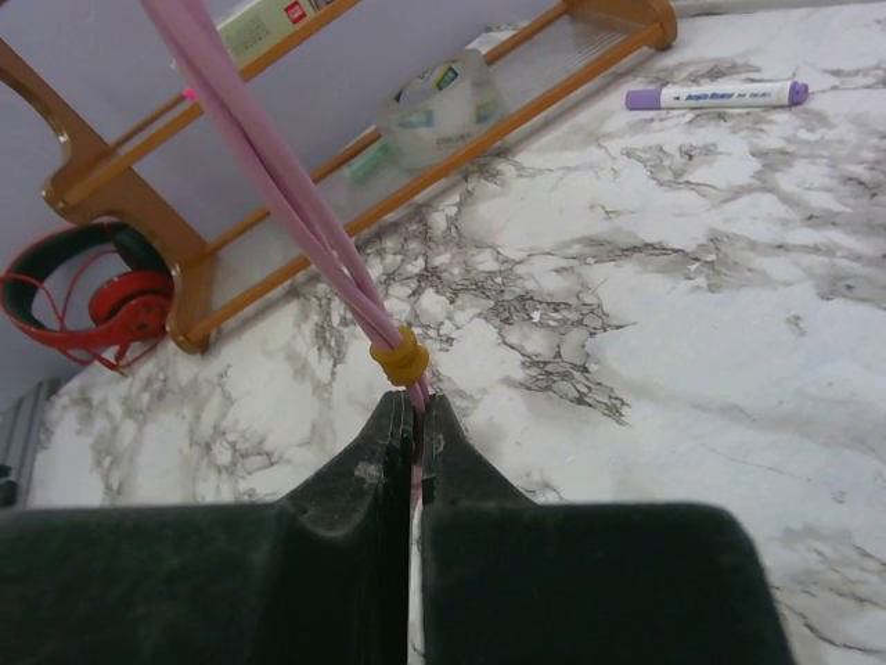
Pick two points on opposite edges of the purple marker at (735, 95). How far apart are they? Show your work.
Actual size ~ 12.2 cm
Opposite edges: (624, 99), (808, 93)
Size in pixels = sqrt((808 - 624)**2 + (99 - 93)**2) = 184 px
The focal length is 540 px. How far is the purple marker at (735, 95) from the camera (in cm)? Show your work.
Distance from the camera = focal length * actual size / size in pixels = 540 * 12.2 / 184 = 35.8 cm
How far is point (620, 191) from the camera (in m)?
0.35
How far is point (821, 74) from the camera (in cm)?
32.6
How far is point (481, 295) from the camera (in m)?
0.35
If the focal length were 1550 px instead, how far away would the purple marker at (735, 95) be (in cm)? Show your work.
Distance from the camera = focal length * actual size / size in pixels = 1550 * 12.2 / 184 = 102.8 cm
